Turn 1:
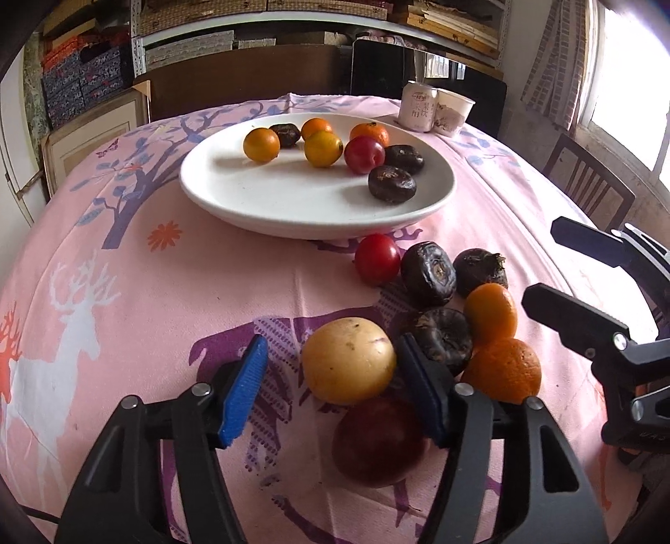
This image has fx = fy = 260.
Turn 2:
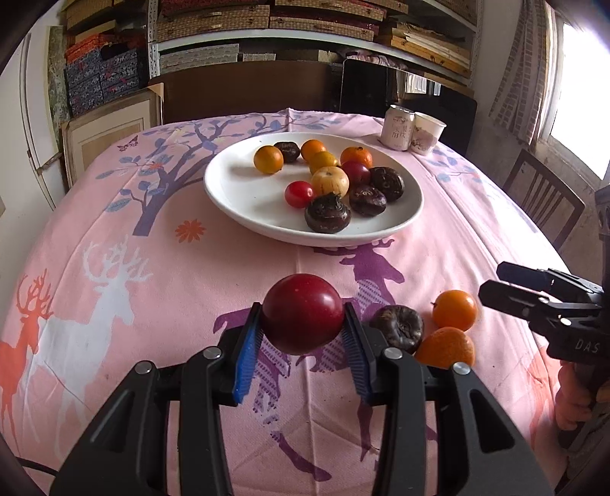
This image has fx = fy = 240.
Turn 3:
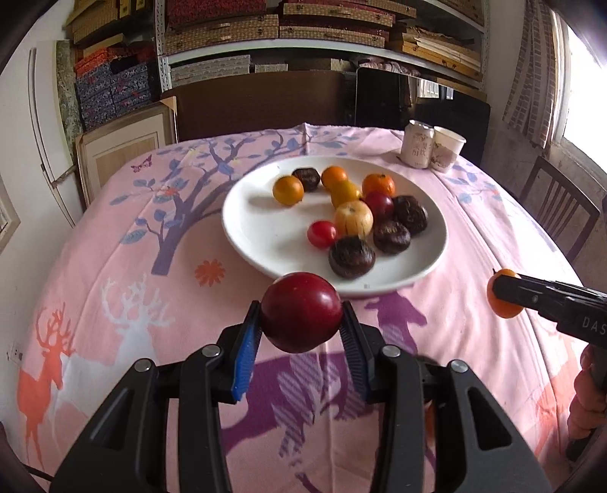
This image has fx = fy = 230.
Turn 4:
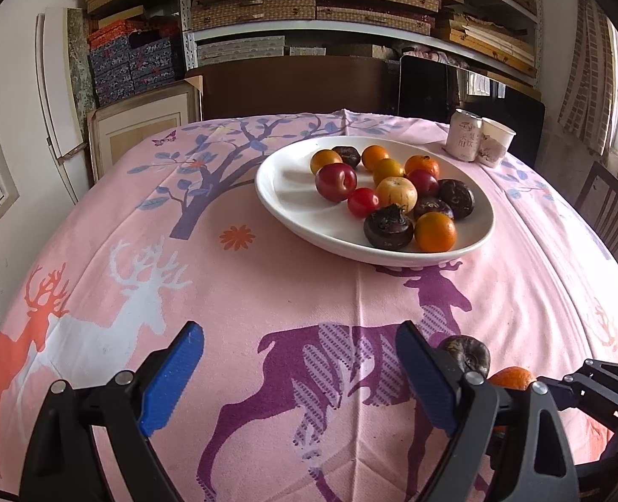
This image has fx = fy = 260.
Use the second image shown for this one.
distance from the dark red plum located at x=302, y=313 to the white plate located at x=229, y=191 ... 198 mm
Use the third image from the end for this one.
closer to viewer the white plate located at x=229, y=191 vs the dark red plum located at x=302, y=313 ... The dark red plum
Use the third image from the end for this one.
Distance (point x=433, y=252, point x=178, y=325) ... 255 mm
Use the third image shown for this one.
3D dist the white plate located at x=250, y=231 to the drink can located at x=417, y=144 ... 360 mm
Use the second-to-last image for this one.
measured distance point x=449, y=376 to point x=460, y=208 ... 350 mm
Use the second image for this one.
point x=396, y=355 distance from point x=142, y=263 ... 217 mm
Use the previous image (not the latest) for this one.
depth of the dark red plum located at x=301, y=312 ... 97 mm
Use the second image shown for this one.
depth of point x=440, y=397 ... 61 mm
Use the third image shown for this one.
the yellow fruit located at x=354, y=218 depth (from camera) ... 225 mm
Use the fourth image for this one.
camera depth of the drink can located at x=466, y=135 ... 370 mm
